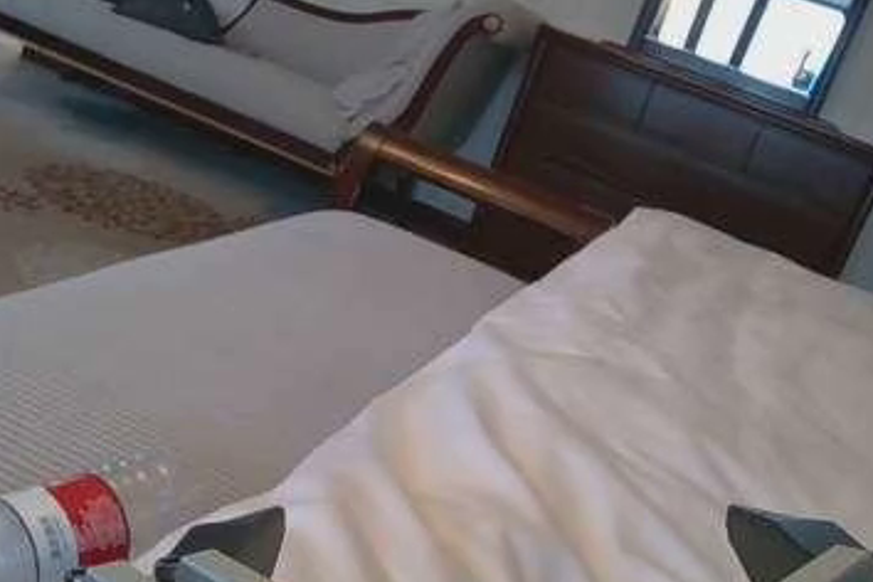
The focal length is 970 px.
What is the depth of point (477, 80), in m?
3.074
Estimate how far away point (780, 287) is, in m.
1.280
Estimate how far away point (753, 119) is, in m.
2.878
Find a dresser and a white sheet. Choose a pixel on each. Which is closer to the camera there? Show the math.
Dresser: at (612, 129), depth ≈ 298.9 cm
White sheet: at (558, 464), depth ≈ 51.0 cm
Depths: 51.0 < 298.9
Closer to the camera: white sheet
